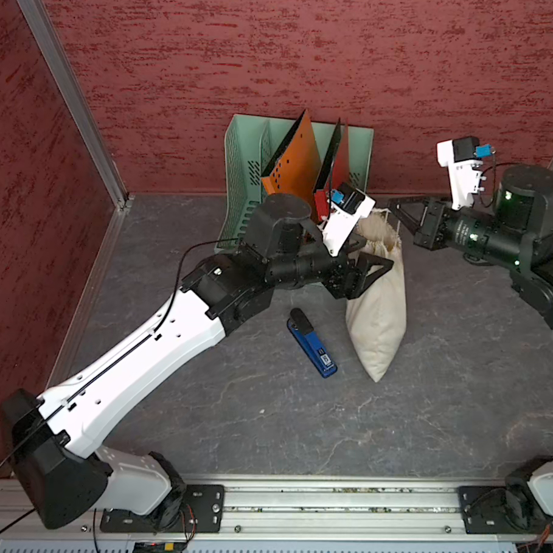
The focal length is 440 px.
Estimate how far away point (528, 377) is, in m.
0.914
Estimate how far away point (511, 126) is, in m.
1.091
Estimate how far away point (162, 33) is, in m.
0.915
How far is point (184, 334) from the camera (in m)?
0.458
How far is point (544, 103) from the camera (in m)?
1.040
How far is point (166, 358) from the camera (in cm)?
45.3
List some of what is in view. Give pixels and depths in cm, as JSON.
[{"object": "beige cloth drawstring soil bag", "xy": [376, 314], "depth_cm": 80.6}, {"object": "blue black stapler", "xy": [309, 341], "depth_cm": 91.3}, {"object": "red perforated folder", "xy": [335, 173], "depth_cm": 83.7}, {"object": "orange perforated folder", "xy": [299, 165], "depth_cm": 95.6}, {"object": "green plastic file organizer", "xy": [251, 142], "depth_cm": 105.2}]
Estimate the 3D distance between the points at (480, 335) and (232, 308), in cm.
68.6
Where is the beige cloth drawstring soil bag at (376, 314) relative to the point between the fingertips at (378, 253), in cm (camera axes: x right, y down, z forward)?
1.9, 11.7, 14.0
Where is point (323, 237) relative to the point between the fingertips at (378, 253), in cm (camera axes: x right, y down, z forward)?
-8.3, -2.4, -5.2
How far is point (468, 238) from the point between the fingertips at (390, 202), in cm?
13.5
